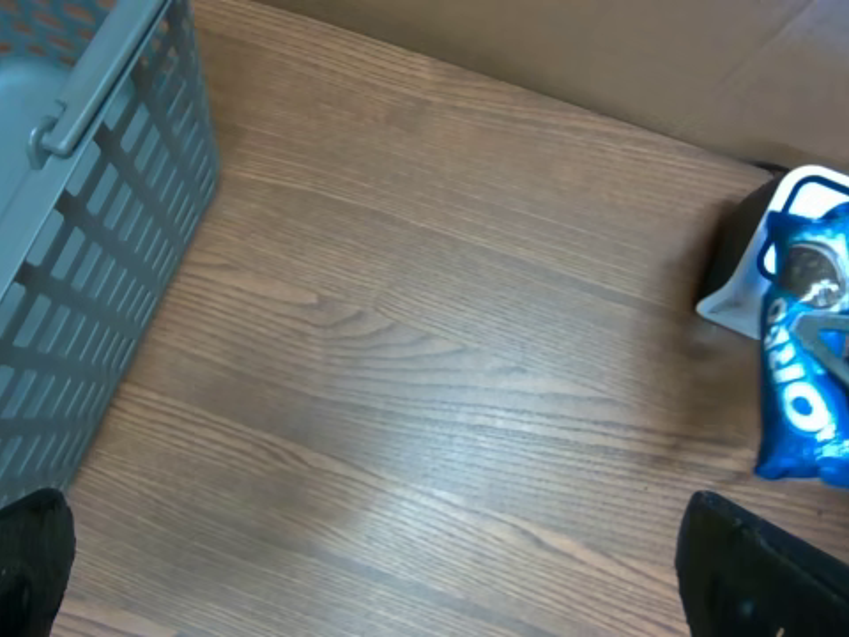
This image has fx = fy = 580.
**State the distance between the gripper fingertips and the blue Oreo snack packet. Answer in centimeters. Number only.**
36.4

